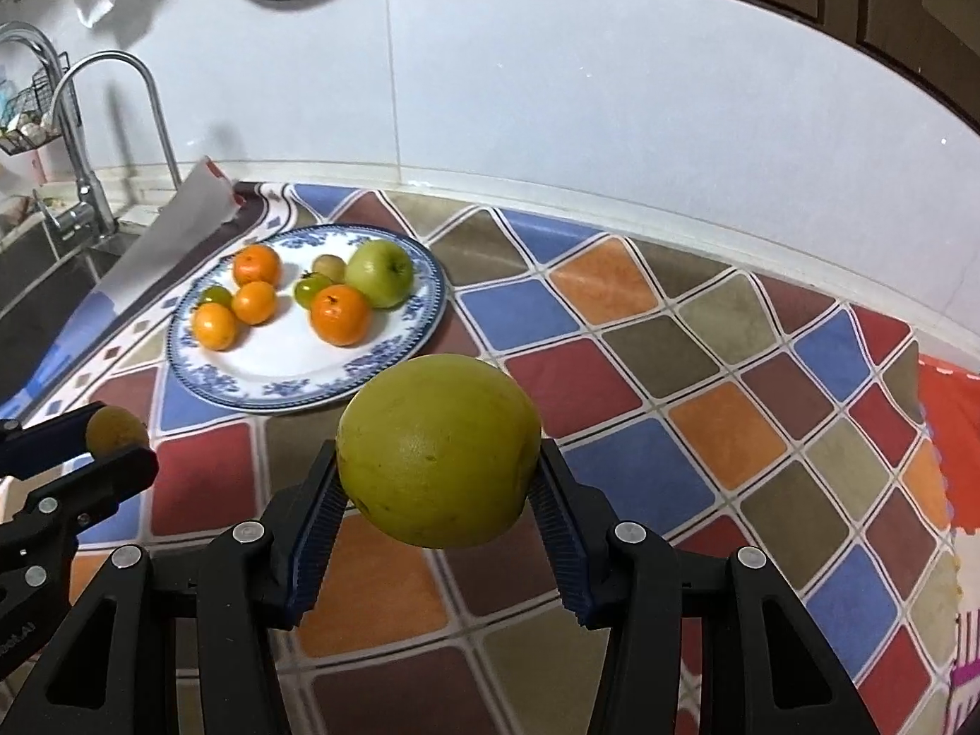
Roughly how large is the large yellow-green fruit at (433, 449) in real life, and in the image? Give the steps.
Physical size ≈ 4.7 cm
Edge pixels: (337, 430), (535, 470)
Apparent size = √((535 − 337)² + (470 − 430)²) = 202 px
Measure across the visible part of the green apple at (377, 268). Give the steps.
Physical size ≈ 5.0 cm
Edge pixels: (355, 250), (410, 295)
Apparent size = √((410 − 355)² + (295 − 250)²) = 71 px
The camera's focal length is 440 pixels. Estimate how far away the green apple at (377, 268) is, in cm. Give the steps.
Depth = focal length × physical size / apparent size = 440 × 5.0 / 71 = 31.0 cm
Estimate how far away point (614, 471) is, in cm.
21.2
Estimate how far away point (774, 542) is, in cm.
16.2
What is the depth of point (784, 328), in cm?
27.0
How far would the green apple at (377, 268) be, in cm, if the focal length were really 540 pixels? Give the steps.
Depth = focal length × physical size / apparent size = 540 × 5.0 / 71 = 38.0 cm
